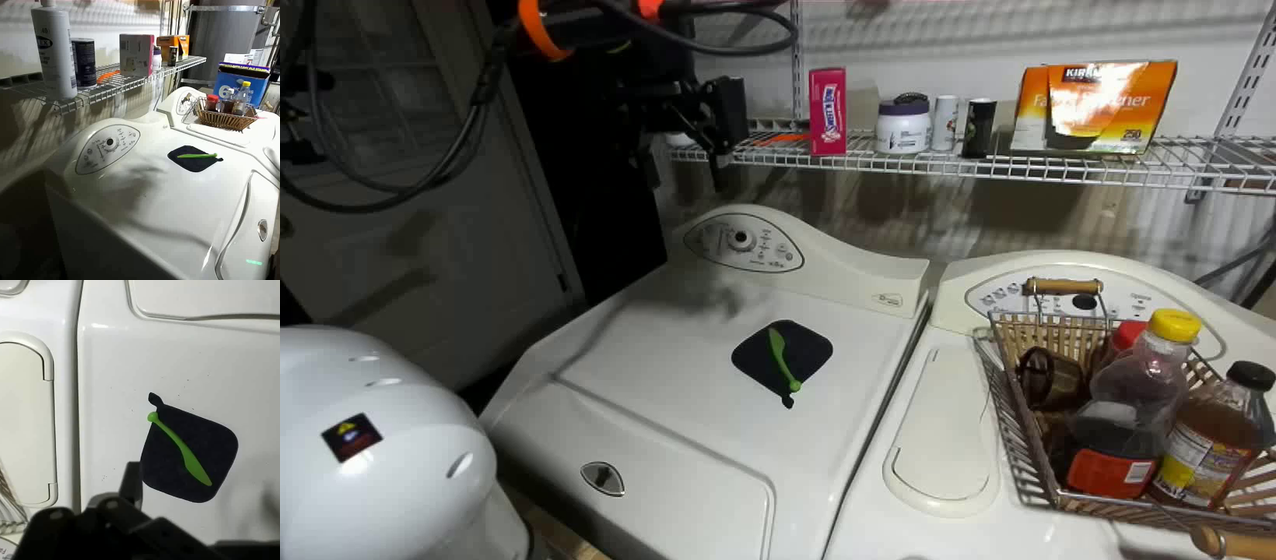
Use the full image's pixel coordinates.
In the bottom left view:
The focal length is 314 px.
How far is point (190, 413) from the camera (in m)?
0.547
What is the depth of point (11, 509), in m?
0.651
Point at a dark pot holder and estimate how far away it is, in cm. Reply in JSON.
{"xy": [166, 473], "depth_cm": 58.8}
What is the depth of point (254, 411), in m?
0.542
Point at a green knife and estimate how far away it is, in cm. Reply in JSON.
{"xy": [192, 464], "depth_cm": 57.4}
